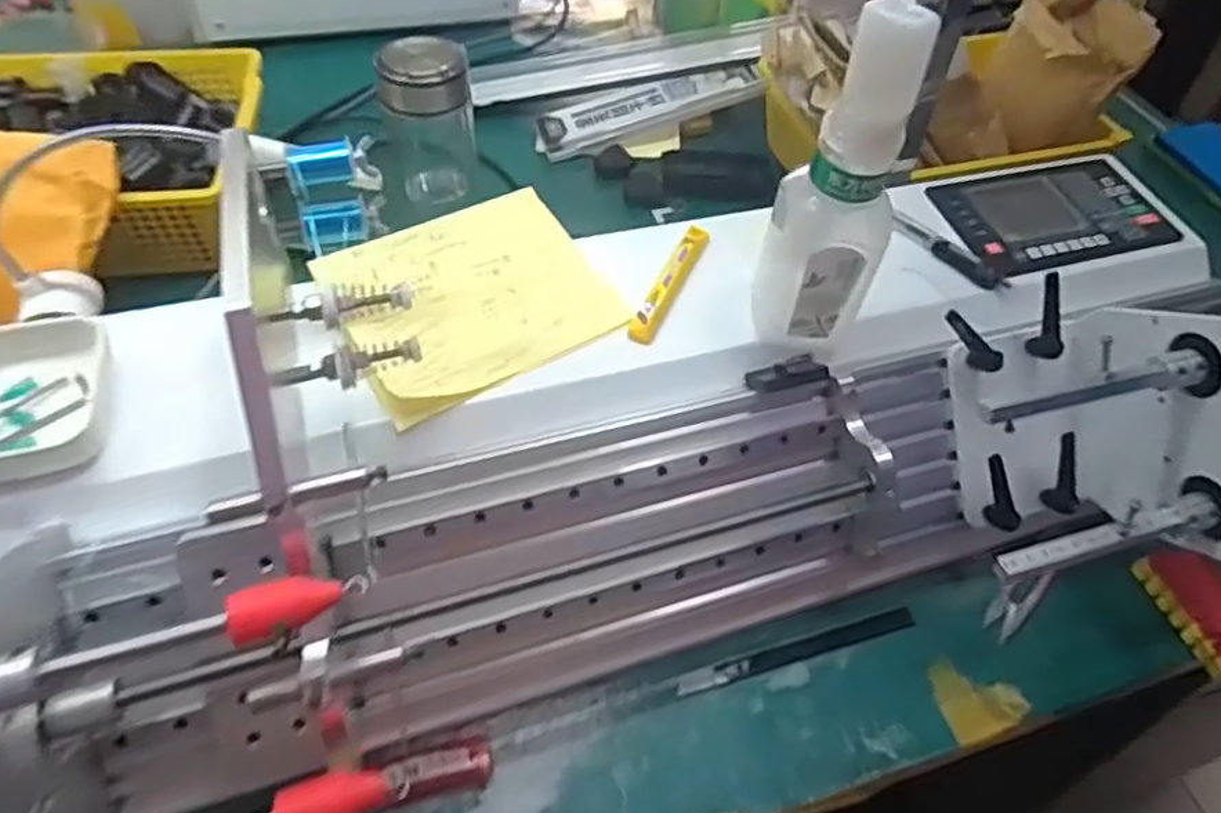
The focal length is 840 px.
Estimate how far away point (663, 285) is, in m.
0.526
